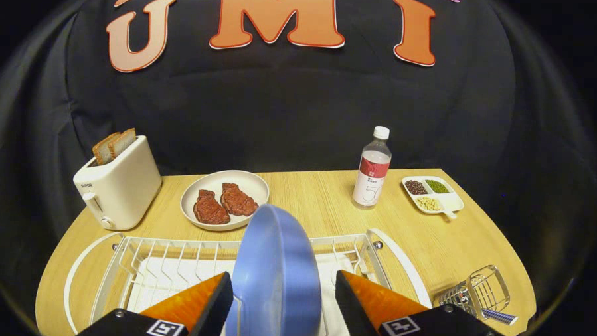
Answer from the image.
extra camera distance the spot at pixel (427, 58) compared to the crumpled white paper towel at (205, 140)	not in view
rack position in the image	(143, 259)
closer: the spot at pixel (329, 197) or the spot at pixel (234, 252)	the spot at pixel (234, 252)
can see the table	Y
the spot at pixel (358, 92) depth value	56.5 centimetres
